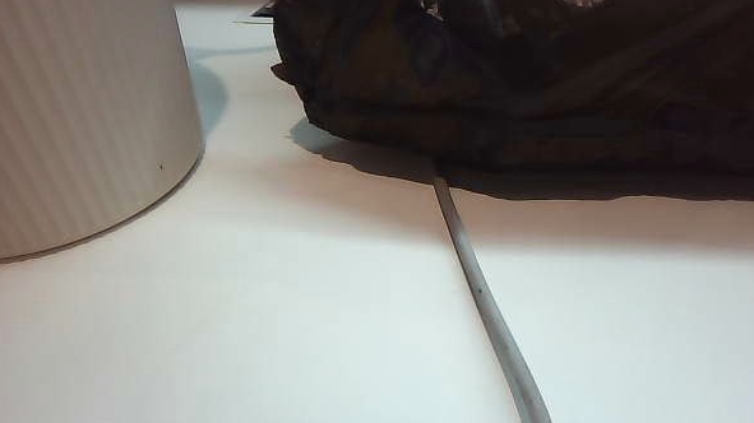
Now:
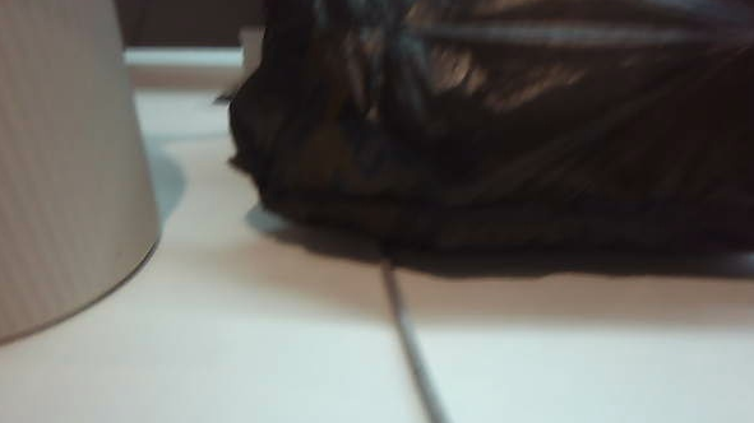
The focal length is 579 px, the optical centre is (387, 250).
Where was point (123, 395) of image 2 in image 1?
[169, 308]
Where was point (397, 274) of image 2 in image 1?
[452, 193]
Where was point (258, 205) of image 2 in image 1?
[304, 122]
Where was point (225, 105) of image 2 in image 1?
[267, 19]
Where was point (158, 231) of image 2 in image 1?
[201, 147]
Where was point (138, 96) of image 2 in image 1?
[179, 10]
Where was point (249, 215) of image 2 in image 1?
[294, 132]
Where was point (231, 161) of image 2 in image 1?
[274, 69]
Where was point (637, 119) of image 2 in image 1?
[740, 16]
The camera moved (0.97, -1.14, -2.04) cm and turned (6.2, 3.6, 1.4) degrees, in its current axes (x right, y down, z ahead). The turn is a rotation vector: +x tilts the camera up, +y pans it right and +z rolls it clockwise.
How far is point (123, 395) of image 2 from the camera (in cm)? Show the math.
In image 1: (169, 308)
Lens distortion: small
With the camera's turn undone = (169, 308) rotated by (-6.2, -3.6, -1.4) degrees = (124, 381)
Shift in y = 381 - 395 = -14 px
Pixels from centre = 381 - 250 = 131 px
Depth = (focal length * move down - pixels from centre * move ahead) / shift = (579 * (-1.14) - 131 * (-2.04)) / (-14) = (-660.06 - (-267.24)) / (-14) = -392.82 / (-14) = 28.1 cm
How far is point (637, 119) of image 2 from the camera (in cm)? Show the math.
In image 1: (740, 16)
Lens distortion: small
With the camera's turn undone = (740, 16) rotated by (-6.2, -3.6, -1.4) degrees = (676, 85)
Shift in x = 676 - 637 = 39 px
Pixels from centre = 676 - 387 = 289 px
Depth = (focal length * move right - pixels from centre * move ahead) / shift = (579 * 0.97 - 289 * (-2.04)) / 39 = (561.63 - (-589.56)) / 39 = 1151.19 / 39 = 29.5 cm
